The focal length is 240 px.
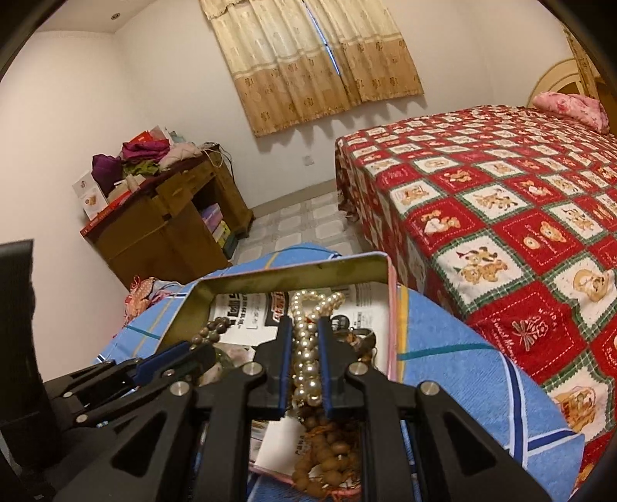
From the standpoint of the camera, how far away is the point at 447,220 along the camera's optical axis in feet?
0.84

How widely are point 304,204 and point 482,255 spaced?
1926 millimetres

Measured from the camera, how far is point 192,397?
0.06 meters

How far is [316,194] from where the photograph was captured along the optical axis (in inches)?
81.32

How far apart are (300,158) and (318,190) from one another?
33.9 cm

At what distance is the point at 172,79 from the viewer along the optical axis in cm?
134.3

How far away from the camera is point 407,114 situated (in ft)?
5.26

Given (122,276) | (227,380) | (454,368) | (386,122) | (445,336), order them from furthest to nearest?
(386,122) → (122,276) → (445,336) → (454,368) → (227,380)

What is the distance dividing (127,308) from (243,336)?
105.7 cm

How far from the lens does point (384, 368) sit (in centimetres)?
13.7

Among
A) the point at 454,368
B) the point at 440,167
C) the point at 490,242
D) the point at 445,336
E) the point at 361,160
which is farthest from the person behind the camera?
the point at 361,160

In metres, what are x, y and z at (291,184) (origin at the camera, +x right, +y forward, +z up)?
(-0.087, 2.030, 0.712)

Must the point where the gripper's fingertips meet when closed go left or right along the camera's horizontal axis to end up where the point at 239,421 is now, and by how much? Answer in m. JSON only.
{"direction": "left", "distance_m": 0.019}

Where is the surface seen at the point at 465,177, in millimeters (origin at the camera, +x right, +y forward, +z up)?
(271, 303, 143)

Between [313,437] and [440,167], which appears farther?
[440,167]

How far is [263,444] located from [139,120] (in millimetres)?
2324

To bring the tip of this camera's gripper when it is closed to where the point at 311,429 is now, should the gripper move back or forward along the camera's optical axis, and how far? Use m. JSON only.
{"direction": "back", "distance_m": 0.035}

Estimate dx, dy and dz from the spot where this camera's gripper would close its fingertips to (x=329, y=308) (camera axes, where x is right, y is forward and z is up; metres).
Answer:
(0.015, 0.010, 0.010)

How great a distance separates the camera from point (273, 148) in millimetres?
1834

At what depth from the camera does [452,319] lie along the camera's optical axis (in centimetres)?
14.5

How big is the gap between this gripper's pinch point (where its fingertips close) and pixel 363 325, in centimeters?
6.3

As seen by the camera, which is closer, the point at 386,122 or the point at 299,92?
the point at 299,92

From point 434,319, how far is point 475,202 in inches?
8.29

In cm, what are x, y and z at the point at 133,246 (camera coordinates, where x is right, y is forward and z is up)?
(-87.0, 99.8, 8.9)

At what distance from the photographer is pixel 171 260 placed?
1.05 meters

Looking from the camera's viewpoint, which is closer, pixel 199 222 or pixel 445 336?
pixel 445 336

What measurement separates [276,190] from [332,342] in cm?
210.1
